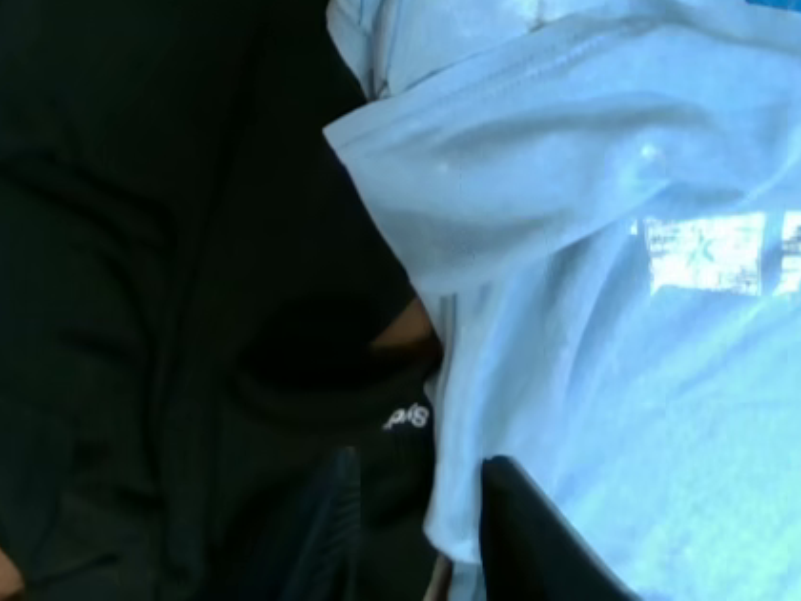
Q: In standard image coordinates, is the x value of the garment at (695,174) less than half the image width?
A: No
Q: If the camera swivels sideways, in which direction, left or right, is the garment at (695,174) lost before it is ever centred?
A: Left
